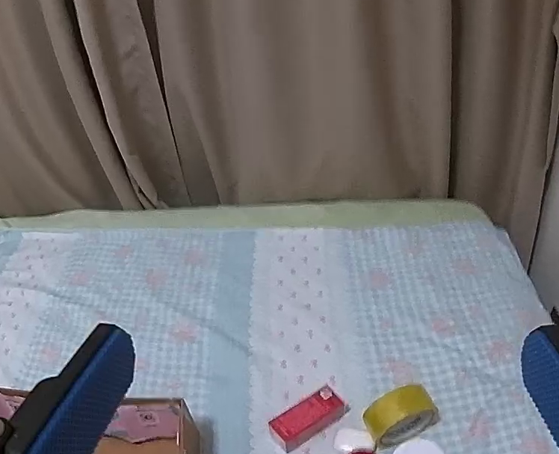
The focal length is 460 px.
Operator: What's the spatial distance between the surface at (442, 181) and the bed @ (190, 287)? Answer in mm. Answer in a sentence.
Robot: The actual distance between the surface at (442, 181) and the bed @ (190, 287) is close to 592 millimetres.
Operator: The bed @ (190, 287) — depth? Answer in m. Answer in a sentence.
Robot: The camera is separated from the bed @ (190, 287) by 0.795 metres.
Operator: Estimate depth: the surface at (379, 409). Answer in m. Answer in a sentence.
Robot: From where the picture was taken, the surface at (379, 409) is about 0.512 metres away.
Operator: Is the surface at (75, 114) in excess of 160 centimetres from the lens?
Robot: no
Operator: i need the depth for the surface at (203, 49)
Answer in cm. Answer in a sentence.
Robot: The estimated depth of the surface at (203, 49) from the camera is 88.7 centimetres.
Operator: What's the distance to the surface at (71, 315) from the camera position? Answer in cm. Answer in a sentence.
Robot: Looking through the camera, the surface at (71, 315) is about 75.7 centimetres away.
